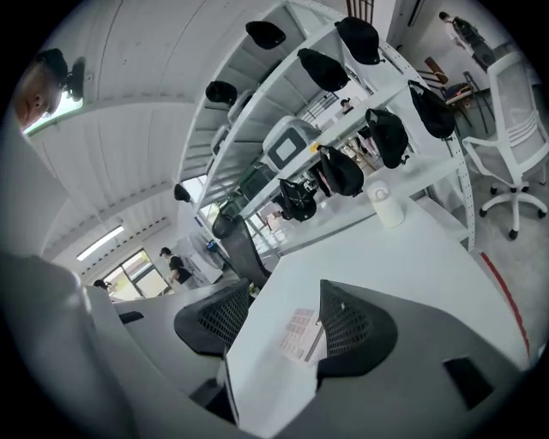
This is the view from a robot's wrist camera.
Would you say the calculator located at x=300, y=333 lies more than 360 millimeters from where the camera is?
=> no
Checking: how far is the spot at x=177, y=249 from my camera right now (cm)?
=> Its depth is about 334.6 centimeters.
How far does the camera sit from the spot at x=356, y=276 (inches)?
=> Roughly 10.9 inches from the viewpoint.
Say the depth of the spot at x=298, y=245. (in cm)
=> I'd estimate 89.1 centimeters.
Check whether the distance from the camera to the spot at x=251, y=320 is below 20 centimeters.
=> no
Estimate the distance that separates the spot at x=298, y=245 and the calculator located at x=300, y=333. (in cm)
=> Approximately 67.0 centimeters.
